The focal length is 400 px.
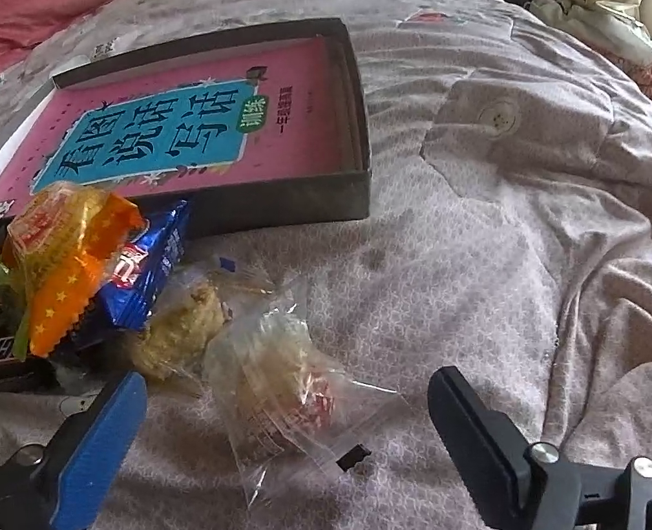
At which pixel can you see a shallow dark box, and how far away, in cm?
(281, 205), 17.2 cm

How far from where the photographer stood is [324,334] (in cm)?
15.2

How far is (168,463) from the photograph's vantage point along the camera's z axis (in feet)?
0.401

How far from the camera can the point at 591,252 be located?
0.171 m

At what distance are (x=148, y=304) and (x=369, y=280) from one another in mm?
88

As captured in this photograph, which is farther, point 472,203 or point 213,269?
point 472,203

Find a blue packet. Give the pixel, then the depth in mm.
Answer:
[144, 269], 133 mm

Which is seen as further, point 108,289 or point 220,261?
point 220,261

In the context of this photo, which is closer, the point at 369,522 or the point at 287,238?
the point at 369,522

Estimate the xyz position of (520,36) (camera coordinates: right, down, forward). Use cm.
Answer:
(22.8, -25.6, 35.8)

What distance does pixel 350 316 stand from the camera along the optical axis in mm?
154

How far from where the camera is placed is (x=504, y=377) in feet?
0.449

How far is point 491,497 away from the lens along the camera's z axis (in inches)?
2.67

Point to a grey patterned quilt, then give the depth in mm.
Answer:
[519,263], 167 mm

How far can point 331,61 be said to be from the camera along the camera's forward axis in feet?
0.933

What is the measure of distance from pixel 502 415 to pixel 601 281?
5.13 inches

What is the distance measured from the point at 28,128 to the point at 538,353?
0.427m

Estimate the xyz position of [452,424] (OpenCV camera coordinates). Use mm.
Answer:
(32, 40, 91)

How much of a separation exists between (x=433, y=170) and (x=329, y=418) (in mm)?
162

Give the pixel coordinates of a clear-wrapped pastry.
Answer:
[274,385]

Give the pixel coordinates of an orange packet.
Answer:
(67, 251)

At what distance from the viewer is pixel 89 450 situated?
6.8 centimetres
